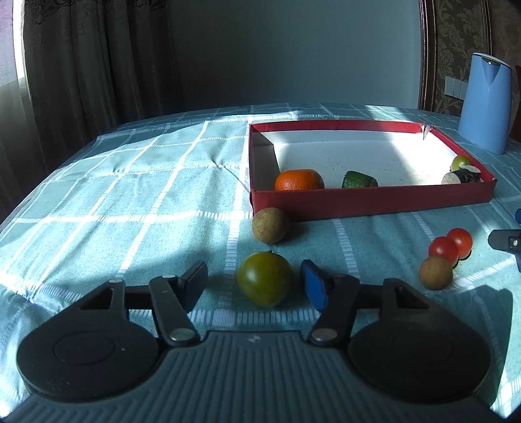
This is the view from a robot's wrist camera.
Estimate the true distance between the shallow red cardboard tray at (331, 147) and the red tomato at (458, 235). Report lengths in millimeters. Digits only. 220
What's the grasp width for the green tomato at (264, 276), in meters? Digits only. 0.033
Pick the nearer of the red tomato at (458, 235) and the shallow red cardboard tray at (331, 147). red tomato
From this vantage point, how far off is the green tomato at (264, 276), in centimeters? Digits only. 13.3
